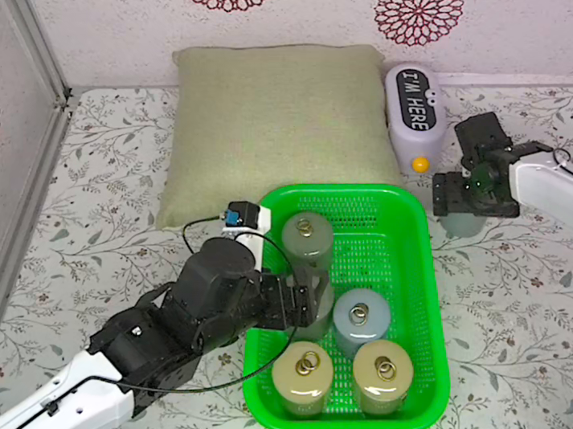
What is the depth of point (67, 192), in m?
1.086
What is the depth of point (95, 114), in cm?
120.6
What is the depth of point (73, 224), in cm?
103.9
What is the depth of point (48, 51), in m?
1.193
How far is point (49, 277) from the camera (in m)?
0.972
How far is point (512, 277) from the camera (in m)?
0.974
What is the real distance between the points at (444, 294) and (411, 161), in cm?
23.3
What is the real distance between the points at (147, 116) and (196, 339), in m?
0.701
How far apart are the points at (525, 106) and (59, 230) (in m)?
0.918
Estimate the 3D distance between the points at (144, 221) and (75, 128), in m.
0.276
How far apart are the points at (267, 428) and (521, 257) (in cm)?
50.3
